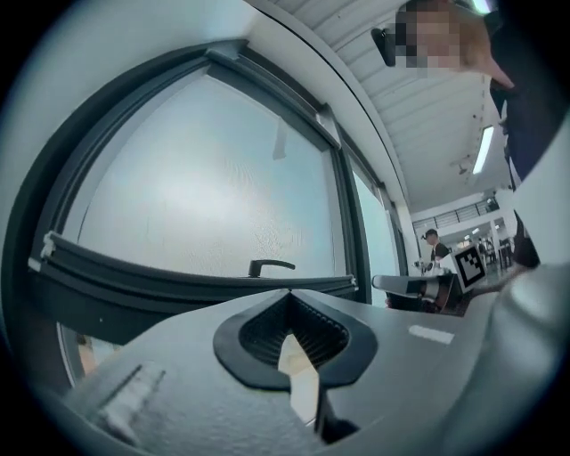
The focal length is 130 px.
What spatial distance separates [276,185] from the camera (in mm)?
437

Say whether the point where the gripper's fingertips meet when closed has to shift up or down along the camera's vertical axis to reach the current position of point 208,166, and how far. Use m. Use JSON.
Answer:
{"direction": "up", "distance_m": 0.196}

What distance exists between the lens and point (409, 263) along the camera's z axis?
202.0cm

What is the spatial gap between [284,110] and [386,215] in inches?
80.87

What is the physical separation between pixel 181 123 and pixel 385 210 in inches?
97.01

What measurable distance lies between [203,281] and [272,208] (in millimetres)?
272

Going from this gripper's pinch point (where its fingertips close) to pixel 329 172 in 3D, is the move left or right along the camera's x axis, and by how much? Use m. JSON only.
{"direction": "right", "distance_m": 0.231}

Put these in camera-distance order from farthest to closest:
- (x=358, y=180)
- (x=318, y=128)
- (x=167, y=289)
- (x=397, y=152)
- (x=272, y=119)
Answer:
1. (x=397, y=152)
2. (x=358, y=180)
3. (x=318, y=128)
4. (x=272, y=119)
5. (x=167, y=289)

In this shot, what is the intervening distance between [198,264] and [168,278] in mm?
82

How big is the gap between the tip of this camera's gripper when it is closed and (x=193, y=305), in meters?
0.172

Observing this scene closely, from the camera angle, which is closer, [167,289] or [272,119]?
[167,289]

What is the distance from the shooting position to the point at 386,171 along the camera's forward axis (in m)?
1.757

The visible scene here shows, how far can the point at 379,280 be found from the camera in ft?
0.607

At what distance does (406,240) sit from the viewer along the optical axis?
2166mm

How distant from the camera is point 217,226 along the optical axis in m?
0.282

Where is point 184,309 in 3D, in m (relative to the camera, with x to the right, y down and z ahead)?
(-0.150, 0.128, 0.150)

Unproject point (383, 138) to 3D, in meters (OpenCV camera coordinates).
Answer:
(1.245, -1.090, 1.335)

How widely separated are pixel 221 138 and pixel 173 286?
39.7cm

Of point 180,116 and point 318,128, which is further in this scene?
point 318,128

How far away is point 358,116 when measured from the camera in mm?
1075

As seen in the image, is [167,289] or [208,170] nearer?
[167,289]

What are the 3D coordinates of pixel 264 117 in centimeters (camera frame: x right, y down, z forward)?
(-9.9, -46.8, 49.8)

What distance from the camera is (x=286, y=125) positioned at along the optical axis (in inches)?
23.32

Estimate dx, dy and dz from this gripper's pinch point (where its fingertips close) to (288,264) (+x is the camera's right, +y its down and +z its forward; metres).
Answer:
(-0.004, 0.057, 0.234)

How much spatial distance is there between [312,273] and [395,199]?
3.138m

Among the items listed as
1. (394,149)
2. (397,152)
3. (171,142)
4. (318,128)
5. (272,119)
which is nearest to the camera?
(171,142)

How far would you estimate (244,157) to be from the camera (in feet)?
1.249
